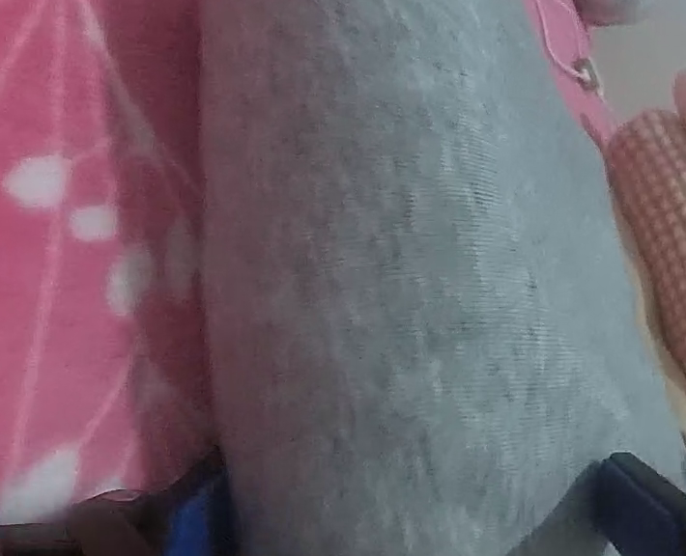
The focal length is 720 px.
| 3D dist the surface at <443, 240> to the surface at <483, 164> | 0.019 meters. |
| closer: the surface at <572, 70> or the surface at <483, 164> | The surface at <483, 164>. |
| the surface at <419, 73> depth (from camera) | 0.133 meters. |
